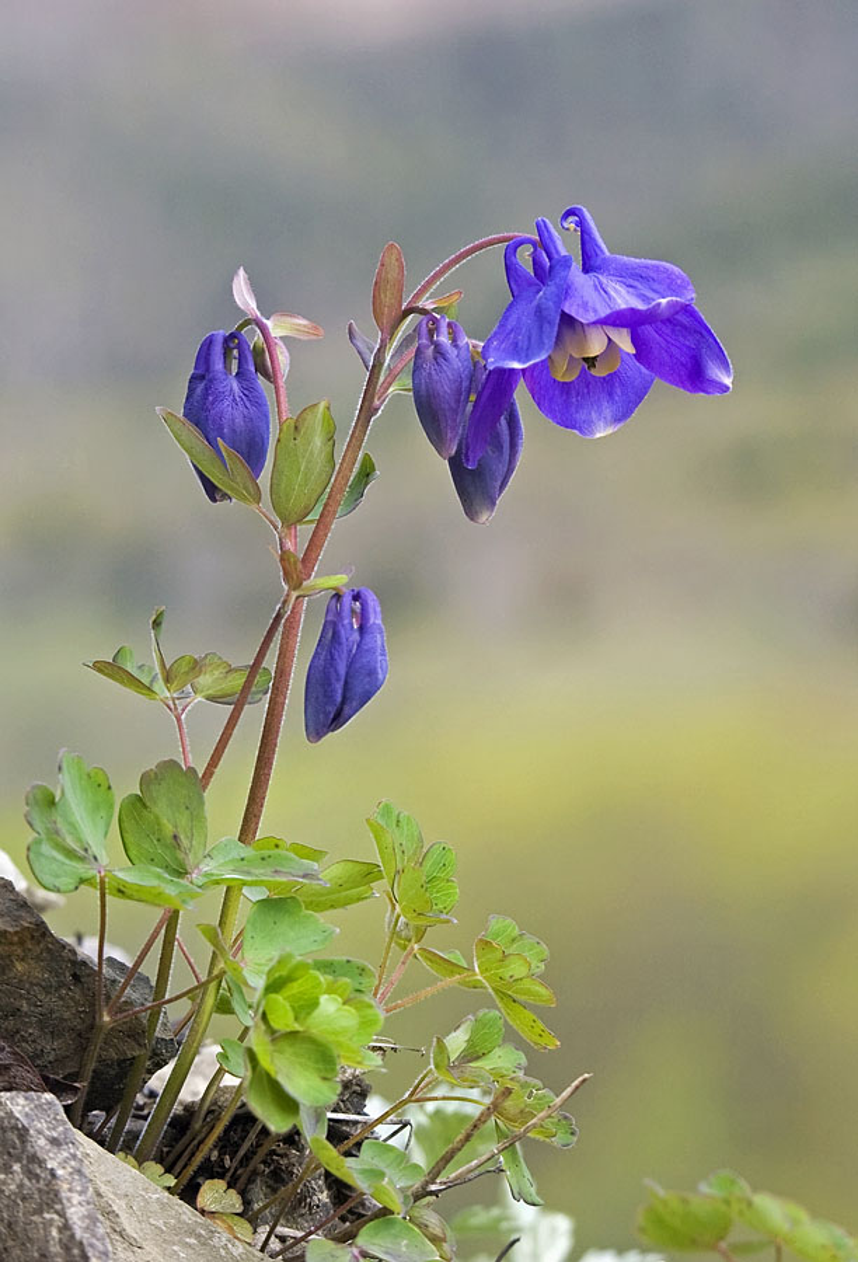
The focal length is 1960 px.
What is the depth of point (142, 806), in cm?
33.4
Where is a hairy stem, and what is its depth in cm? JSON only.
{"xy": [150, 1035], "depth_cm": 36.1}
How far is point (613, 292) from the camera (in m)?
0.371
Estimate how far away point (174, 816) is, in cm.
33.2
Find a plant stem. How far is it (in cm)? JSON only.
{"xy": [191, 1038], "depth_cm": 36.1}
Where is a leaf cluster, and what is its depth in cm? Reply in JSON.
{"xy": [293, 1013], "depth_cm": 30.6}
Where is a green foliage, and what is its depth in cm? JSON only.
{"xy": [180, 675], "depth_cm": 38.3}
